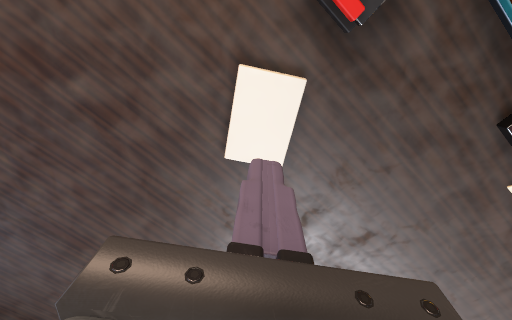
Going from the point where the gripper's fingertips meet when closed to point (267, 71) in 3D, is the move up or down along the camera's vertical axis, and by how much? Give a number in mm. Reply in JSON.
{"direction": "up", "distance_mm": 112}

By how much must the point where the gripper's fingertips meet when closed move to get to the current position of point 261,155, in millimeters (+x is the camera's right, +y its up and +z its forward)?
(3, 18, 153)

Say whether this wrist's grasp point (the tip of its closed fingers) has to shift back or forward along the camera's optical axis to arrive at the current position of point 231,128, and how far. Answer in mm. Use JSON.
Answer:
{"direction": "forward", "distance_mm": 138}

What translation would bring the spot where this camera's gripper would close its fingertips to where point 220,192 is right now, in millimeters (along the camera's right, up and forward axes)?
(-58, -37, 192)

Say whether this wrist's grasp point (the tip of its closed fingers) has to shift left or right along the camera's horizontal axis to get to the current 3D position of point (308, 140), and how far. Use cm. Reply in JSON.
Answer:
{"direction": "right", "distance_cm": 6.5}

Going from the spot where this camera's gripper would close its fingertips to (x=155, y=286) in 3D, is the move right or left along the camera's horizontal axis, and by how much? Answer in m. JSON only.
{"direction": "left", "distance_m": 0.027}

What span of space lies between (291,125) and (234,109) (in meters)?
0.073

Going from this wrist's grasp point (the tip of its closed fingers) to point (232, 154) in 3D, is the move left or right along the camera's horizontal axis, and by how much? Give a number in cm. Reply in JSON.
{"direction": "left", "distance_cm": 3.6}

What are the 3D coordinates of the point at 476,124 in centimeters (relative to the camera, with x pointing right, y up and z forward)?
(27.9, 4.5, 29.1)

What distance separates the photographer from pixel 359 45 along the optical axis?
256mm

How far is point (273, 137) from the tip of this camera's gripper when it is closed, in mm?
149

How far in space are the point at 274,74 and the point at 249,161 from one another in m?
0.115

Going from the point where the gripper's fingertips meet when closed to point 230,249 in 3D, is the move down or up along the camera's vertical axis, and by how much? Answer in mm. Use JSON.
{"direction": "down", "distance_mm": 17}

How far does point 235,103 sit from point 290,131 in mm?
77

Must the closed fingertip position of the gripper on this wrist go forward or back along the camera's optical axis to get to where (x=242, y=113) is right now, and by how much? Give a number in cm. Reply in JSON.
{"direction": "forward", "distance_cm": 12.9}

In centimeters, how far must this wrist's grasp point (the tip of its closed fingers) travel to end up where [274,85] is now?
15.2

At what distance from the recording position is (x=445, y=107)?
0.283m

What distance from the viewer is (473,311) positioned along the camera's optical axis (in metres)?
0.452

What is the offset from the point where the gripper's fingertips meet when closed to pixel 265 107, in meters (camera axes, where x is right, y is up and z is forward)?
(0.007, 0.076, 0.125)

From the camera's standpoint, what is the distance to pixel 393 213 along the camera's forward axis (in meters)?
0.354
